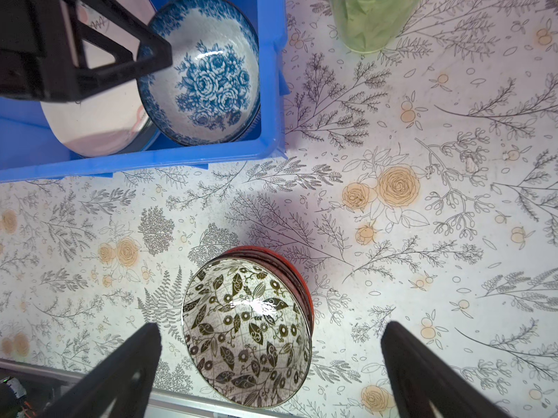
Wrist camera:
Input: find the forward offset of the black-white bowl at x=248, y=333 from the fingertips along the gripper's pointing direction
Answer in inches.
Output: ~3.8 in
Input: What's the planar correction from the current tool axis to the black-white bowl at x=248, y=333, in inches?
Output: left by 0.8 in, then down by 5.1 in
